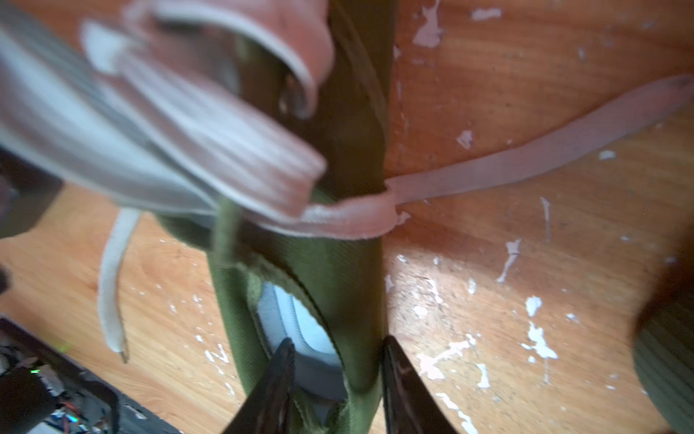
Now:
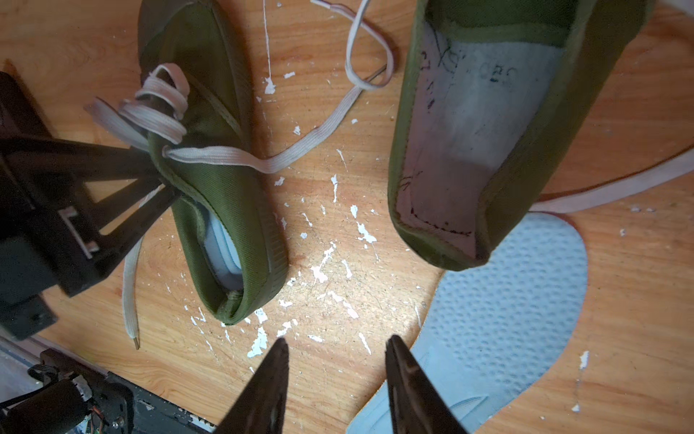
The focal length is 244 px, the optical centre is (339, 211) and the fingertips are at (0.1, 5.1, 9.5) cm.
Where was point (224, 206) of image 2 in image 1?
[337, 301]
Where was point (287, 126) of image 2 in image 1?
[445, 124]
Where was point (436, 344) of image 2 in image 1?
out of view
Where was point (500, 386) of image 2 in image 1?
out of view
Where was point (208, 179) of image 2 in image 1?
[319, 256]
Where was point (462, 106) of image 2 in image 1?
out of view
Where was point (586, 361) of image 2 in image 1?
out of view
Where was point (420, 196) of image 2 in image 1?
out of view
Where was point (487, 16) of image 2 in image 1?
out of view
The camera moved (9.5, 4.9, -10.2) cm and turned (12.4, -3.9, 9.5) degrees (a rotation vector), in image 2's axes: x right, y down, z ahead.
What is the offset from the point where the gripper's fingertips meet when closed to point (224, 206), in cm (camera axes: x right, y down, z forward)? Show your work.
In image 1: (337, 301)
Lens distortion: small
Without the rotation = (337, 301) rotated by (-12.4, 3.9, -9.5) degrees = (376, 365)
Parallax in y = 365 - 206 = 159 px
Pixels from centre = 365 - 211 = 154 px
Depth = (focal length · move down - pixels from centre · move ahead) / parallax = (244 · 4.9 - 154 · (-10.2)) / 159 = (1195.6 - (-1570.8)) / 159 = 2766.4 / 159 = 17.4 cm
Right of the camera = (x - centre x) · depth / focal length = (224 - 339) · 17.4 / 244 = -8.2 cm
Down from the camera = (y - centre y) · depth / focal length = (206 - 211) · 17.4 / 244 = -0.4 cm
From the fingertips = (right, down, depth) - fingertips = (-8.2, -0.4, 17.4) - (0.1, 5.1, 9.5) = (-8.3, -5.5, 7.9) cm
Between the fingers? no
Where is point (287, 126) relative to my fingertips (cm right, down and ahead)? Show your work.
In image 1: (445, 124)
Lens distortion: small
Without the rotation = (445, 124) rotated by (-12.4, 3.9, -9.5) degrees = (447, 161)
Parallax in x = 447 - 287 = 160 px
Pixels from centre = 447 - 339 = 108 px
Depth = (focal length · move right - pixels from centre · move ahead) / parallax = (244 · 9.5 - 108 · (-10.2)) / 160 = (2318 - (-1101.6)) / 160 = 3419.6 / 160 = 21.4 cm
Right of the camera ≈ -4.6 cm
Down from the camera ≈ -7.0 cm
From the fingertips = (right, down, depth) - fingertips = (-4.6, -7.0, 21.4) - (0.1, 5.1, 9.5) = (-4.7, -12.1, 11.9) cm
Between the fingers? no
